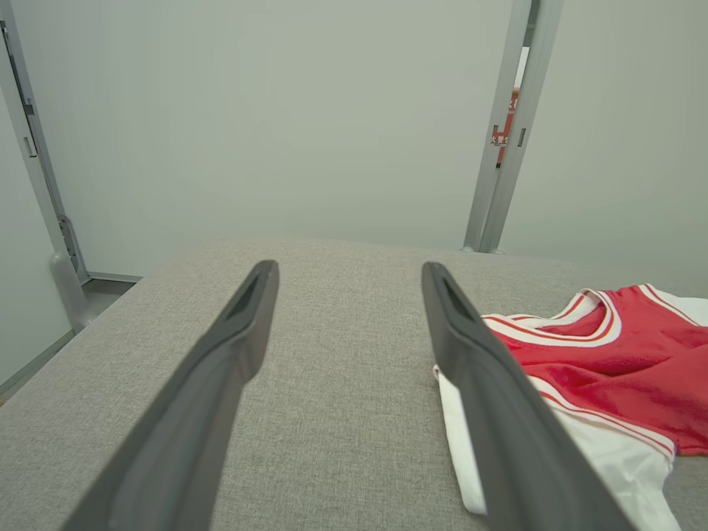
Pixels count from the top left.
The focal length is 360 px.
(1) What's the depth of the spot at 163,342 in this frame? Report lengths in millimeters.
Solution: That's 309 millimeters.
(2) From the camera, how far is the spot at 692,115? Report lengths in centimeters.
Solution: Looks like 65.6 centimeters.
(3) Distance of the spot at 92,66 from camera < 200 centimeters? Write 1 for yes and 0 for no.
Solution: 1
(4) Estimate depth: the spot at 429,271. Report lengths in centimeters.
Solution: About 10.1 centimeters from the camera.
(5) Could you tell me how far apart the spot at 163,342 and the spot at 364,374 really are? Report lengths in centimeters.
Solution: Approximately 17.8 centimeters.
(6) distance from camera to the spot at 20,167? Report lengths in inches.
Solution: I'd estimate 22.0 inches.
